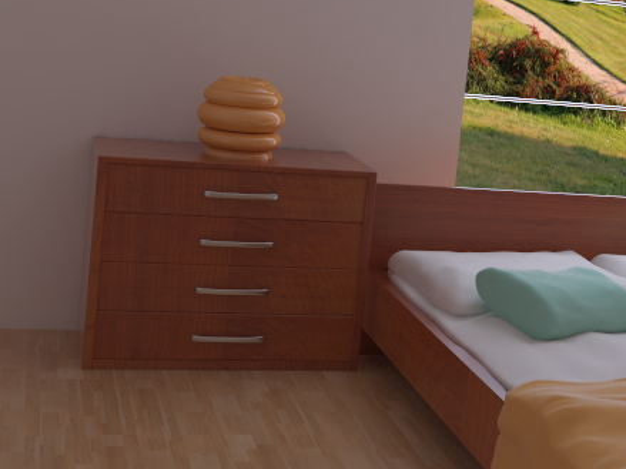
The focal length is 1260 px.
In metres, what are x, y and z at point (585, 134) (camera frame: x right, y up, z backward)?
(1.44, 0.52, -6.58)

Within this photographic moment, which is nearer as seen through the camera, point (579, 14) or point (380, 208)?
point (380, 208)

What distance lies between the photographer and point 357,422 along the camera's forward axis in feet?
11.4

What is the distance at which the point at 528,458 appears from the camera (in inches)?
106

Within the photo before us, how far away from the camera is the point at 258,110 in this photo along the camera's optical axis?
3795 millimetres

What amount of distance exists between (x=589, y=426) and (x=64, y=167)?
2.07 meters

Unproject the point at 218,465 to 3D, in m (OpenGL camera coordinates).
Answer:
(-0.22, -0.55, -3.13)

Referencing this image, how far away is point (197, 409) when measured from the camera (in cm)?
350

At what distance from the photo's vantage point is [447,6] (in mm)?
4180

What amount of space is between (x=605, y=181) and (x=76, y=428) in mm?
4030

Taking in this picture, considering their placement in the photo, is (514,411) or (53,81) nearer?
(514,411)

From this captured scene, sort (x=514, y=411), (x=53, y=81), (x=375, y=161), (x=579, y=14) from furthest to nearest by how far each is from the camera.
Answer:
(x=579, y=14) > (x=375, y=161) > (x=53, y=81) > (x=514, y=411)

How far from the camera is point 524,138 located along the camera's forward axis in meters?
6.55

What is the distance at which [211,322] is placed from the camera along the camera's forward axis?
3.82m

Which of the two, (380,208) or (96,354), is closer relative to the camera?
(96,354)

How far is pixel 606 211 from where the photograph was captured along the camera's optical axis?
4.18 m

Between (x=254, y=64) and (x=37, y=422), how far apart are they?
1360 mm

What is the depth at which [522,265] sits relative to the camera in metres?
3.79

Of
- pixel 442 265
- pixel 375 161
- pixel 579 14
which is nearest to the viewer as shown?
pixel 442 265

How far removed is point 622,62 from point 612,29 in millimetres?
183

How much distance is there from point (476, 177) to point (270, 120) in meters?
2.92

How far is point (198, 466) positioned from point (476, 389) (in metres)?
0.68

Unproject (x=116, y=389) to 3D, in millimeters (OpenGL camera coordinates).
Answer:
(-533, -422, -3619)
